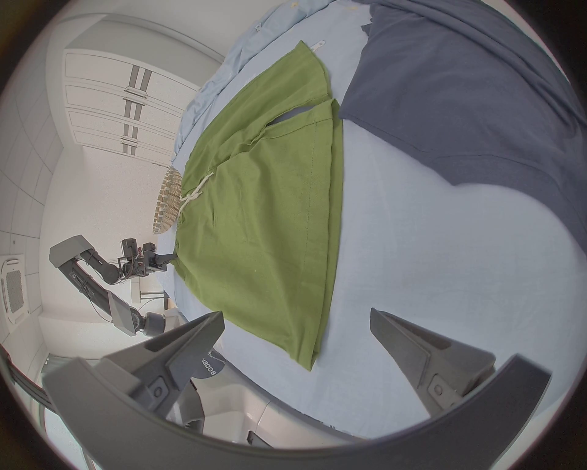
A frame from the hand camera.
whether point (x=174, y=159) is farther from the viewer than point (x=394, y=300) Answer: yes
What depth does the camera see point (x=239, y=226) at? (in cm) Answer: I'd say 21.3 centimetres.
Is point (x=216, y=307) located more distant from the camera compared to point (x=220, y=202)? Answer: no
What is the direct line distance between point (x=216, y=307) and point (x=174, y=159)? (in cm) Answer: Somewhere around 137.4 centimetres.
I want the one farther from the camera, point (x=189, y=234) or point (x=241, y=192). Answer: Point (x=189, y=234) lies farther out.
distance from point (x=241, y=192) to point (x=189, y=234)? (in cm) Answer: 20.8 centimetres or so.
